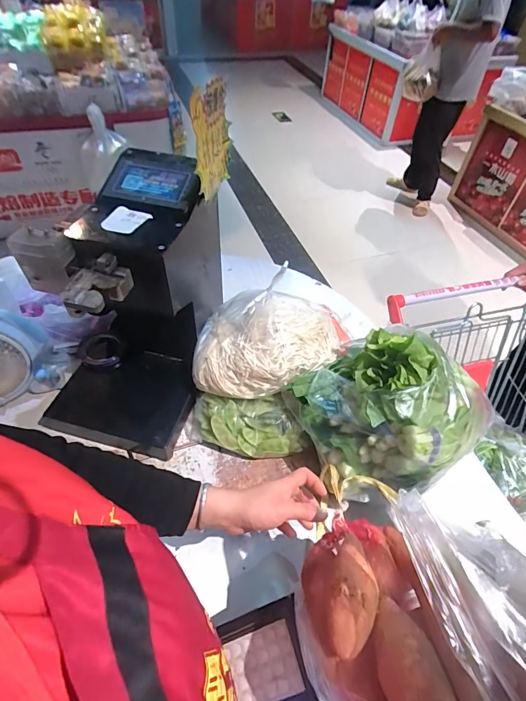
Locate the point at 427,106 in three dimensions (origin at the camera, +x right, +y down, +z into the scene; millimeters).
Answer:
(946, -1408, 2162)

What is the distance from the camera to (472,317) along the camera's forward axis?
945mm

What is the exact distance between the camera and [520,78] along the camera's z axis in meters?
1.964

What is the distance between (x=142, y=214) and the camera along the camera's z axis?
0.561m

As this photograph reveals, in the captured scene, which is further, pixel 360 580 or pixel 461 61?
pixel 461 61

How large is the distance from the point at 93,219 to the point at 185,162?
0.174m

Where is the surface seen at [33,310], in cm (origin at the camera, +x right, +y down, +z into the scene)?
(-53.2, -9.2, 87.0)

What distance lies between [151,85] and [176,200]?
6.342 ft

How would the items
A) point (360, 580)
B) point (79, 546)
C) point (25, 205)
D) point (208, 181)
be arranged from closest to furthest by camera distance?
point (79, 546) → point (360, 580) → point (208, 181) → point (25, 205)

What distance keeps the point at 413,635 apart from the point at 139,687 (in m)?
0.267

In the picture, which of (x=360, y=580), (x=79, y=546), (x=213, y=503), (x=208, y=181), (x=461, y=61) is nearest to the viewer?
(x=79, y=546)

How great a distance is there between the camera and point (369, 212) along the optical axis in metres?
2.569

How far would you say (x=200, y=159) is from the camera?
0.516 meters

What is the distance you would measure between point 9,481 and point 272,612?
40.0cm

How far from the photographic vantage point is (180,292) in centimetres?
71.9

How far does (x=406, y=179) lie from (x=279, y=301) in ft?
7.744

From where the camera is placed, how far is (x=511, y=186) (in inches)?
89.12

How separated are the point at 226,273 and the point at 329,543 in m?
0.810

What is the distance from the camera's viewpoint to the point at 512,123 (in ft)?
6.950

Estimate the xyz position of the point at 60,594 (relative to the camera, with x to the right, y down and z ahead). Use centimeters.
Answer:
(-11.7, 14.0, 21.6)

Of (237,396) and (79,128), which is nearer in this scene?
(237,396)

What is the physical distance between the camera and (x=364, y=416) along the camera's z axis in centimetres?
59.7

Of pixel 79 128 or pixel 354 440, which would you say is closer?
pixel 354 440
